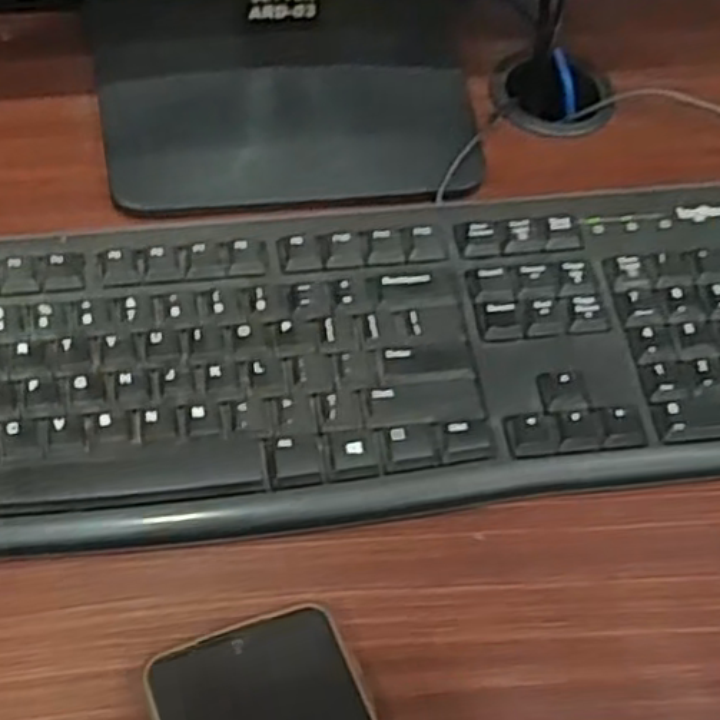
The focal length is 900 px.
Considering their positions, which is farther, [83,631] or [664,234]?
[664,234]

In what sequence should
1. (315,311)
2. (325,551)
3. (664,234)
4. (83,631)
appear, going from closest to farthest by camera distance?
1. (83,631)
2. (325,551)
3. (315,311)
4. (664,234)

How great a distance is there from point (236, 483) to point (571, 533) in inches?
5.60

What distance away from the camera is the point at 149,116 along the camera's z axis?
1.560 feet

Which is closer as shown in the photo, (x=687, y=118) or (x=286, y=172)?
(x=286, y=172)

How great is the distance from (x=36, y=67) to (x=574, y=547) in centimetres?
37.3

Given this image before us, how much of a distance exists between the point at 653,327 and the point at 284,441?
174 millimetres

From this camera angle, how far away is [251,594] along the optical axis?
34.7 cm

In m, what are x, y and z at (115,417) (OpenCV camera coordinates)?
(-0.102, 0.024, 0.366)

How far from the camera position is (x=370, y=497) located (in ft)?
1.213

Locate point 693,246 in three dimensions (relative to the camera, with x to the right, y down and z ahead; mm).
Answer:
(150, -47, 456)

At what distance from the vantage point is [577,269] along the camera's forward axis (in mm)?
439

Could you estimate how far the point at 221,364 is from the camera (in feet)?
1.269

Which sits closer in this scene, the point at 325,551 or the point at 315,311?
the point at 325,551

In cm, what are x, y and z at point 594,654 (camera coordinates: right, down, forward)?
(9.1, 11.7, 35.6)

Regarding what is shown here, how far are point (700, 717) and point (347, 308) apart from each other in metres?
0.219

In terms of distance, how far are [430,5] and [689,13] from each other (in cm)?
14.9

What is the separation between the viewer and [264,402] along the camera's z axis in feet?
1.243

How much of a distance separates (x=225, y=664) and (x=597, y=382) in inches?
7.88

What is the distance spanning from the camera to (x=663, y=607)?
1.224 ft

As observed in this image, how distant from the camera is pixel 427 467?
0.376 meters

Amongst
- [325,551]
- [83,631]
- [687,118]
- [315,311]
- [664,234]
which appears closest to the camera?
[83,631]

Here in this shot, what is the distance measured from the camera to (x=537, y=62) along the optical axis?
21.54 inches
